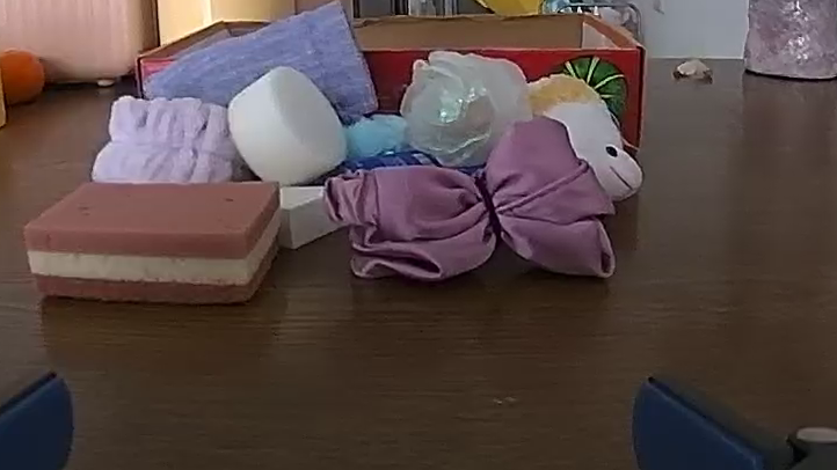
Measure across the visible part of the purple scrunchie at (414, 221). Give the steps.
Real size ≈ 11.9 cm
Edge pixels: (326, 202), (605, 196)
Apparent size = √((605 − 326)² + (202 − 196)²) = 279 px
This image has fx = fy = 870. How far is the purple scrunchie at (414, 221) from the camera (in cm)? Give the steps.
Depth = focal length × real size / apparent size = 870 × 11.9 / 279 = 37.1 cm
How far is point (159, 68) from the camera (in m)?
0.562
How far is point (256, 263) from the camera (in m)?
0.357
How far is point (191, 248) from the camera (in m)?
0.346
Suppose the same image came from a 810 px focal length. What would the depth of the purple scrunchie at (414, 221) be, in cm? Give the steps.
Depth = focal length × real size / apparent size = 810 × 11.9 / 279 = 34.5 cm
